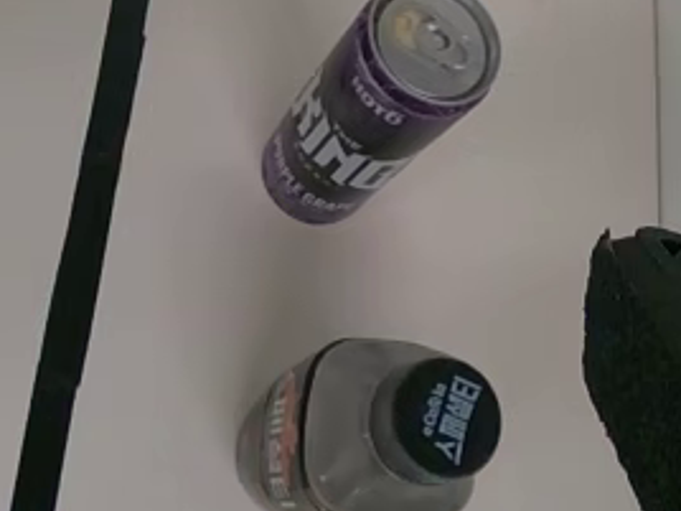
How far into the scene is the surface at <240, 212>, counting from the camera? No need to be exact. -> 49 centimeters or so.
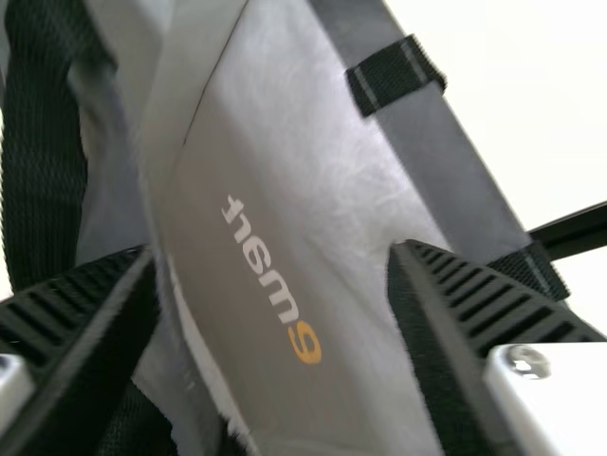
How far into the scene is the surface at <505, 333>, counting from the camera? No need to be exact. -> 7 centimeters or so.
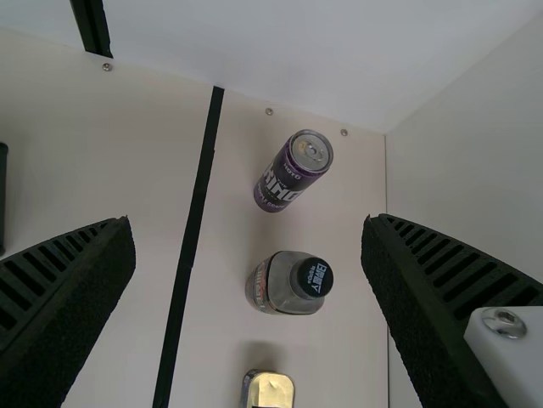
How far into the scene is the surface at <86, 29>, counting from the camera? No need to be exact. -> 46 centimeters or so.
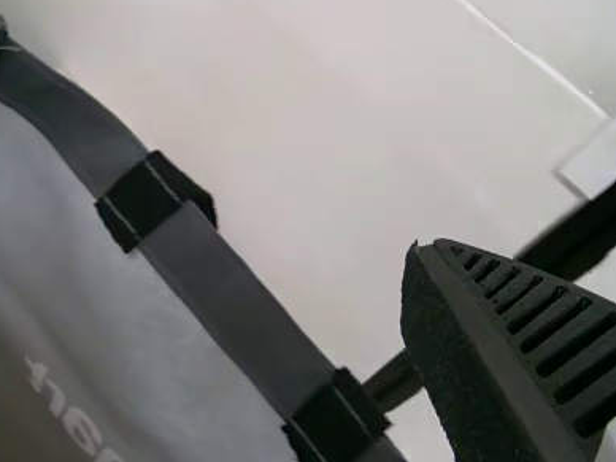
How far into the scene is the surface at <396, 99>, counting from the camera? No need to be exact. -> 53 centimeters or so.
